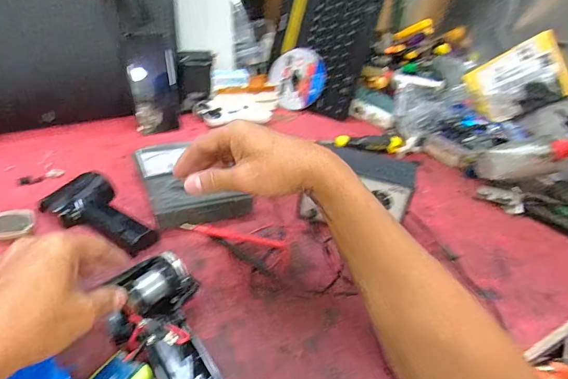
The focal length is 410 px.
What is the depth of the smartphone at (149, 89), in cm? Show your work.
Opposite edges: (143, 31), (162, 132)
Physical size across the view ≈ 17.0 cm
Size in the image = √((162 − 143)² + (132 − 31)²) = 103 px
Distance from the camera = focal length × physical size / size in the image = 410 × 17.0 / 103 = 67.7 cm
